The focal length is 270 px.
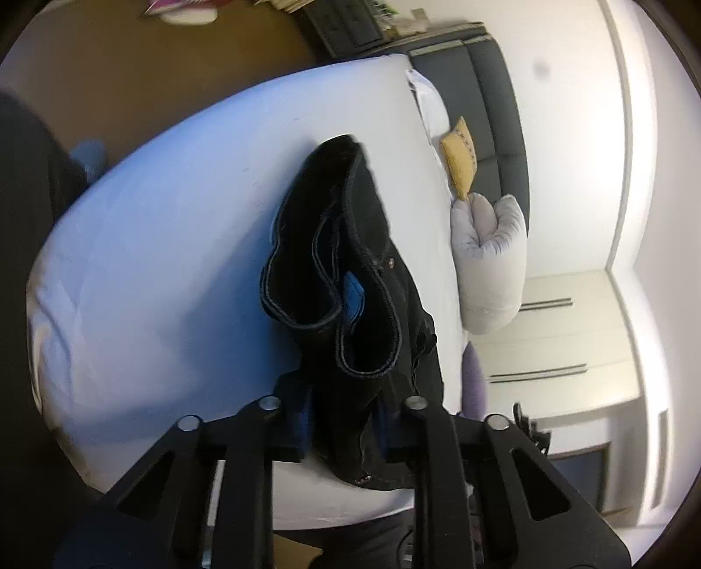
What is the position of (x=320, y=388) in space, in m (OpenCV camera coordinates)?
(-0.009, 0.040, 0.096)

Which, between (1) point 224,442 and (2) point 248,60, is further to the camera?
(2) point 248,60

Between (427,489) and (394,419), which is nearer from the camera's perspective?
(427,489)

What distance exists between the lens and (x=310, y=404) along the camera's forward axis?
0.255 feet

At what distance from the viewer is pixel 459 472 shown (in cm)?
4.5

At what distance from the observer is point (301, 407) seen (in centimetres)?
7.6

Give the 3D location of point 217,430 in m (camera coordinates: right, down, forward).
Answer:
(-0.036, 0.042, 0.062)

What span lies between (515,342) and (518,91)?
8.188 feet

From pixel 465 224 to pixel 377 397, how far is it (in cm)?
161.0

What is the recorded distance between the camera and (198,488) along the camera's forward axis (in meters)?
0.042

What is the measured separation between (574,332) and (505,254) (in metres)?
2.105

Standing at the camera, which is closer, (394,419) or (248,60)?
(394,419)

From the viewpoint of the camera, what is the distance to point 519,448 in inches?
1.90

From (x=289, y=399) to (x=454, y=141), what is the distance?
1824mm

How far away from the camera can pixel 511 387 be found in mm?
2297

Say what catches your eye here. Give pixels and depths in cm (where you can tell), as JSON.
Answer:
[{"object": "rolled grey quilt", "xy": [491, 263], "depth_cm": 127.1}, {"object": "dark headboard", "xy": [495, 88], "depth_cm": 133.7}, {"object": "yellow cushion", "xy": [458, 162]}, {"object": "white bed", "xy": [175, 263]}]

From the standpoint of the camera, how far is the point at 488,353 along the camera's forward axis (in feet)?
8.487

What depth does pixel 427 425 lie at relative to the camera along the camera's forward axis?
0.063m
